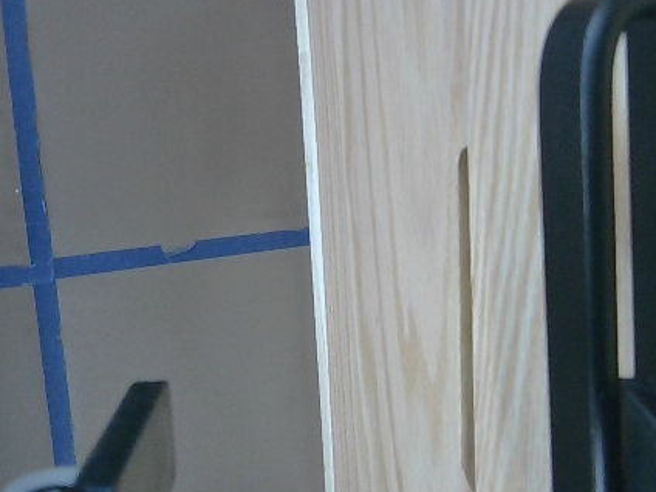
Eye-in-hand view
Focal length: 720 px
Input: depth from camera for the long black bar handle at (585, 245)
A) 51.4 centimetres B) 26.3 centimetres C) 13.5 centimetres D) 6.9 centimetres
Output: C
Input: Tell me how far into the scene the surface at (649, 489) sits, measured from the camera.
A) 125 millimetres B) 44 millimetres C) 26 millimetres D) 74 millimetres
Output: A
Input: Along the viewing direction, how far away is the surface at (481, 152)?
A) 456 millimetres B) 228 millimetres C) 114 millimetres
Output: B
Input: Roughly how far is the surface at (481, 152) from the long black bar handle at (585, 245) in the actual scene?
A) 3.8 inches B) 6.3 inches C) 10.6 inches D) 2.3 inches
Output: A
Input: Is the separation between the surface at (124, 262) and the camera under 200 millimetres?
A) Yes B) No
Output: B
